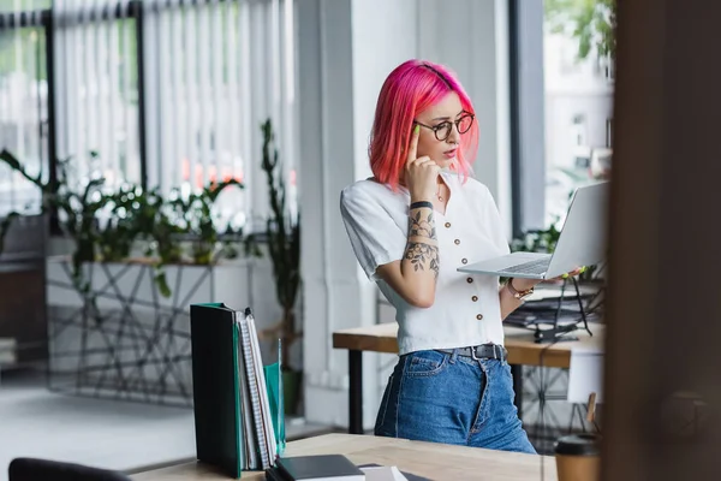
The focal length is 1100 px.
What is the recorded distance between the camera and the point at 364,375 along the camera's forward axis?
5.78 meters

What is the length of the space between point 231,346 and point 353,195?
0.48 m

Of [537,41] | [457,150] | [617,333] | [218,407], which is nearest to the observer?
[617,333]

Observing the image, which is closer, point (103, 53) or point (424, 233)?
point (424, 233)

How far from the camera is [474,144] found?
89.1 inches

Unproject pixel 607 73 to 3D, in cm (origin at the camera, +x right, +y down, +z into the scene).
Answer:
(8, -6, 37)

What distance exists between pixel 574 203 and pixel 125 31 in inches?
232

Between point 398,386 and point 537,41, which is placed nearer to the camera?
point 398,386

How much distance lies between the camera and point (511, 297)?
2219mm

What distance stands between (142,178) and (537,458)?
5.98m

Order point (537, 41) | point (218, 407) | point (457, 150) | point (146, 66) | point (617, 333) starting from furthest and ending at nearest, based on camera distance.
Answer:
1. point (146, 66)
2. point (537, 41)
3. point (457, 150)
4. point (218, 407)
5. point (617, 333)

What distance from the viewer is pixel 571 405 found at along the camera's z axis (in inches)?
215

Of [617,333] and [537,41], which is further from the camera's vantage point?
[537,41]

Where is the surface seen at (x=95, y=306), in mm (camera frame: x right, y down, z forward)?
(-1671, 413, 6949)

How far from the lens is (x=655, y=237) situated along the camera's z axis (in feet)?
1.20

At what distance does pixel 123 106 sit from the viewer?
7660mm

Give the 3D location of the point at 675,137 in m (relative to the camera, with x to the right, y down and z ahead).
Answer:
(0.10, -0.03, 0.36)

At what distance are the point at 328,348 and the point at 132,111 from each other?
260cm

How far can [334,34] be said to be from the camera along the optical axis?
19.2 feet

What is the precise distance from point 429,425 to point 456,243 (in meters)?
0.36

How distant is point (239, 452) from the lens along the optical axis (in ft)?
5.83

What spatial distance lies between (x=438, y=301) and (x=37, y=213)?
254 inches

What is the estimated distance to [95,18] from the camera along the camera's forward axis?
7727 millimetres
